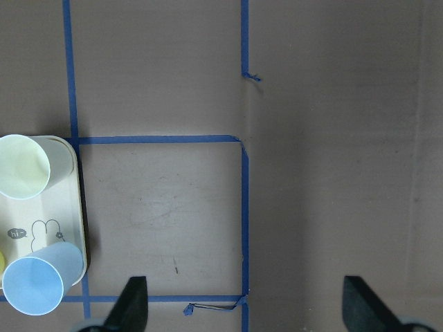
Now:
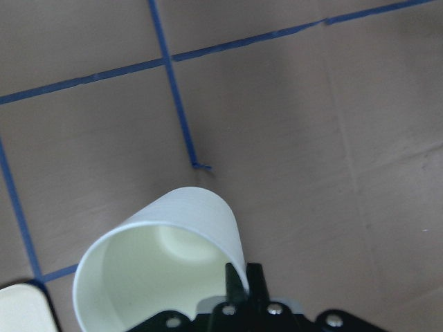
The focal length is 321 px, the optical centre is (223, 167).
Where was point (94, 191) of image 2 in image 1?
[142, 72]
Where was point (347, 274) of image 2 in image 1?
[373, 242]
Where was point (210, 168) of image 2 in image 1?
[260, 81]
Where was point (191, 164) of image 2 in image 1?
[241, 73]
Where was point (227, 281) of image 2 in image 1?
on the gripper
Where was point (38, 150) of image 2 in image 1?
[102, 17]
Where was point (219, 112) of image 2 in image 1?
[288, 25]
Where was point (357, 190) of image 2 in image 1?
[416, 156]
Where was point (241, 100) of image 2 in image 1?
[315, 18]
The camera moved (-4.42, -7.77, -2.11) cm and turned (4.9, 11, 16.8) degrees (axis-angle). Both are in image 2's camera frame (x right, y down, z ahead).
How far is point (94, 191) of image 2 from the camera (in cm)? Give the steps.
Match in image 1: (142, 72)
Lens distortion: small
Corrected for the turn = (142, 72) rotated by (-4.9, -11, -16.8) degrees = (53, 133)
Shift in y = 133 - 191 = -58 px
Pixels from centre = 133 - 167 = -34 px
Depth = (focal length × move down - pixels from centre × move ahead) / shift = (321 × (-7.77) - (-34) × (-2.11)) / (-58) = (-2494.17 - 71.74) / (-58) = -2565.91 / (-58) = 44.2 cm
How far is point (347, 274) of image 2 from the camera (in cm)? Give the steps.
Match in image 1: (373, 242)
Lens distortion: small
Corrected for the turn = (373, 242) rotated by (-4.9, -11, -16.8) degrees = (324, 229)
Shift in y = 229 - 274 = -45 px
Pixels from centre = 229 - 167 = 62 px
Depth = (focal length × move down - pixels from centre × move ahead) / shift = (321 × (-7.77) - 62 × (-2.11)) / (-45) = (-2494.17 - (-130.82)) / (-45) = -2363.35 / (-45) = 52.5 cm
